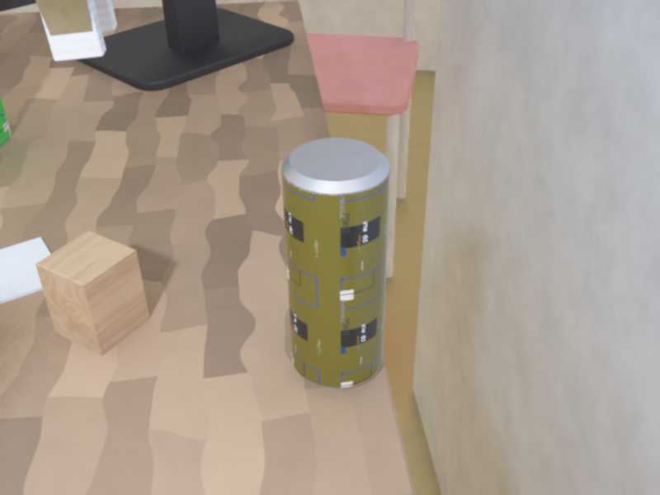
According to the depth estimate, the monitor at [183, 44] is 829mm from the camera.
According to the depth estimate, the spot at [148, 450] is 381mm from the camera.
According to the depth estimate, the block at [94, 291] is 418mm from the camera.
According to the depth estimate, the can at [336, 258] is 359mm from the camera.
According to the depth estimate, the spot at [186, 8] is 813mm from the camera.
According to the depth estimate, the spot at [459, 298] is 1072mm from the camera.
